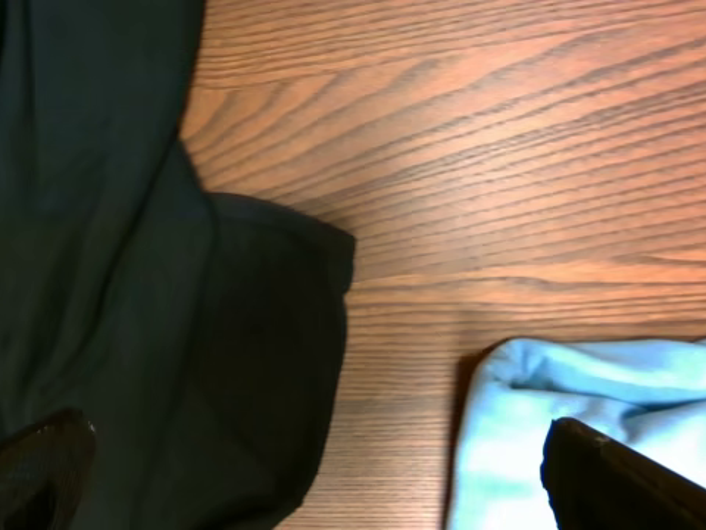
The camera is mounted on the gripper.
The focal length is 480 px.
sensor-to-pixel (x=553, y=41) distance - 25.9 centimeters
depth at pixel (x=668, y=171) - 26.2 centimeters
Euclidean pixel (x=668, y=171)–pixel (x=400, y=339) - 16.8 centimeters
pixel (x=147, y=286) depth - 27.3 centimeters
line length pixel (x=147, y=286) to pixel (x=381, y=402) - 15.5 centimeters
